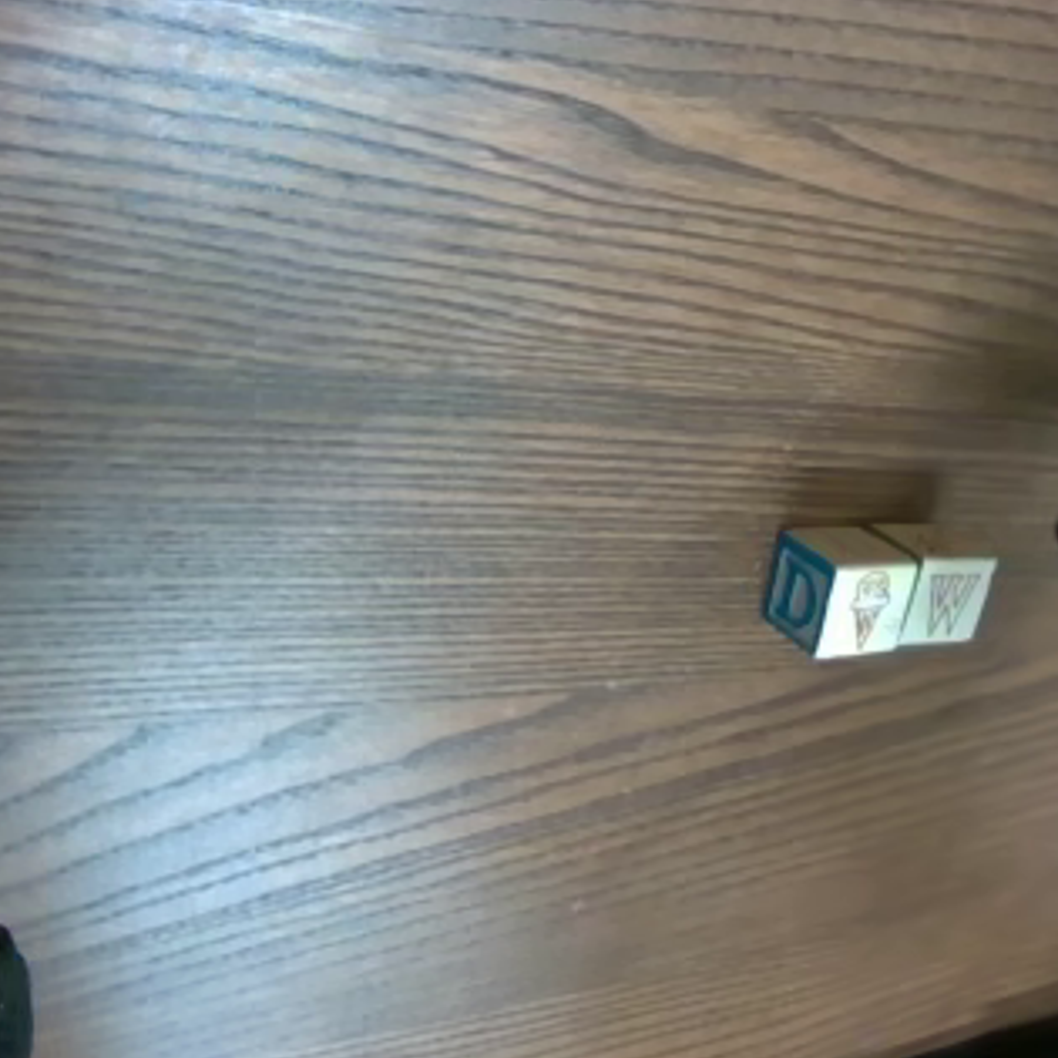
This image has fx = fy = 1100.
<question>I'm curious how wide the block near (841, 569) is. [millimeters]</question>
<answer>~41 millimeters</answer>
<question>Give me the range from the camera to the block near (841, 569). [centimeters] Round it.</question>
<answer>~31 centimeters</answer>
